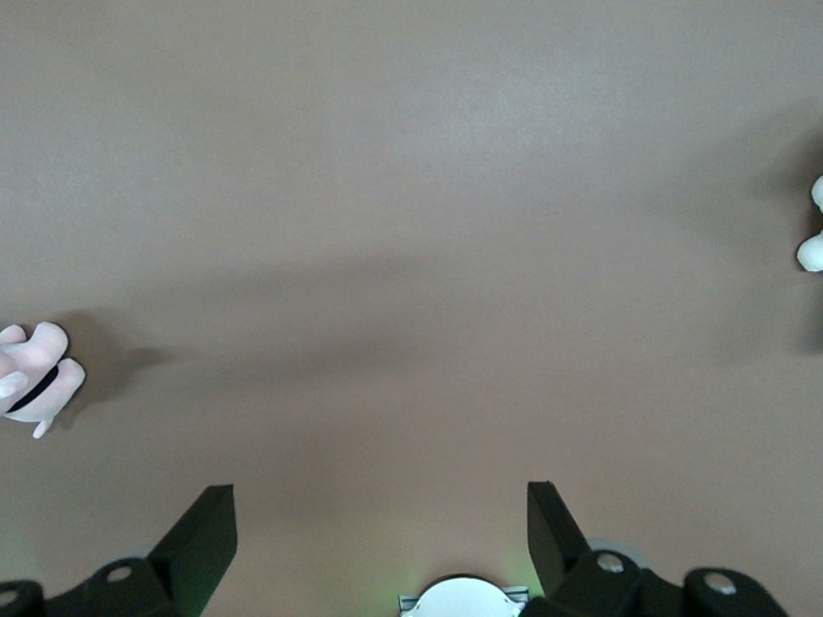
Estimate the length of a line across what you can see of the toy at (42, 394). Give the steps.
Real span ≈ 14.8 cm
Endpoints: (42, 323), (42, 436)
Span in the image = 436 - 323 = 113 px
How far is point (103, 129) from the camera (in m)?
0.562
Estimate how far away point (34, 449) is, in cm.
66.9
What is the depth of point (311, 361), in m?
0.625
